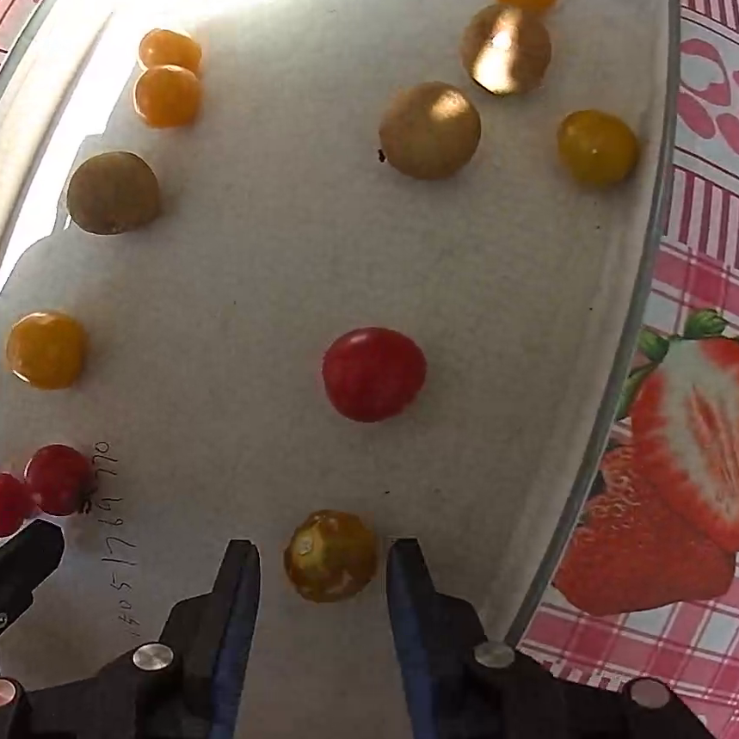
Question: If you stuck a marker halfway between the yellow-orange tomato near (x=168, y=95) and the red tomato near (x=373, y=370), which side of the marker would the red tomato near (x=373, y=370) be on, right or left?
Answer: right

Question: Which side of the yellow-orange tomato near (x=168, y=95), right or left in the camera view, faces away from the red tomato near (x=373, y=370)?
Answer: left

